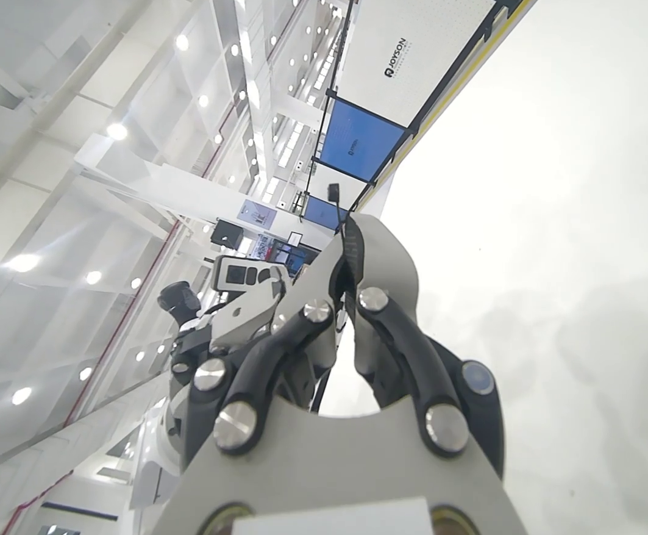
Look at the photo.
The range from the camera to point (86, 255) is 4.66 metres.
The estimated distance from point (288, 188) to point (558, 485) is 6.38 metres.
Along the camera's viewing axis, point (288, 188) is 6.15 metres out.
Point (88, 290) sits 4.96 metres from the camera.
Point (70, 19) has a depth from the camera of 3.40 metres.
